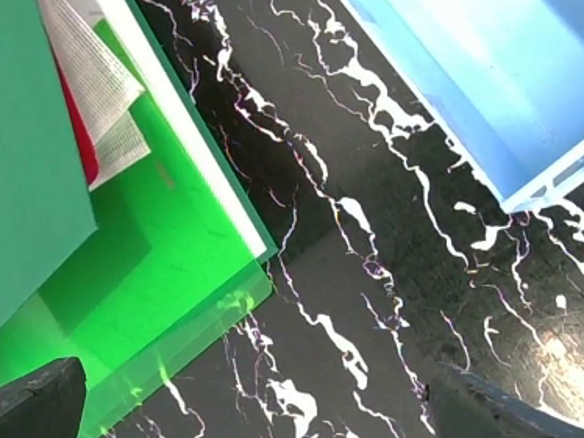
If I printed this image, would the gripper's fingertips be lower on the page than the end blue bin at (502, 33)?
Yes
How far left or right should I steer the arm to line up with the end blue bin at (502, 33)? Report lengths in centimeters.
12.0 centimeters right
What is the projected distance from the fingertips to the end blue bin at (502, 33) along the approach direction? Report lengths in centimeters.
Approximately 21.3 centimeters
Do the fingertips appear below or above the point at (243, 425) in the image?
Above
